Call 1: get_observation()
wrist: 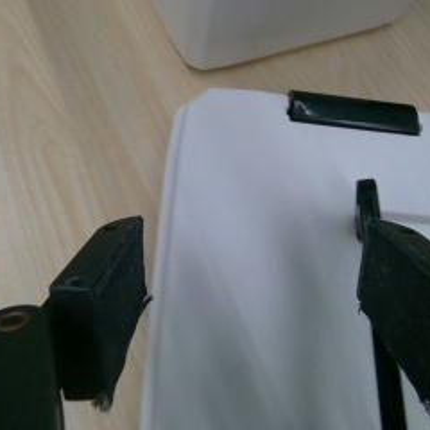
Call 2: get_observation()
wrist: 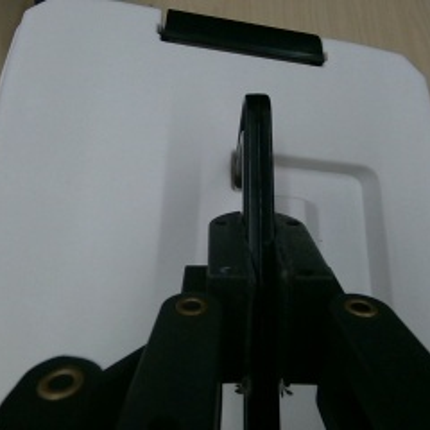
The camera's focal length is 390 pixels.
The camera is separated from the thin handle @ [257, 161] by 9.9 cm.
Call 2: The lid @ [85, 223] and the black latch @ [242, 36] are 9.6 cm apart.
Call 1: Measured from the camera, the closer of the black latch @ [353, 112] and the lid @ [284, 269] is the lid.
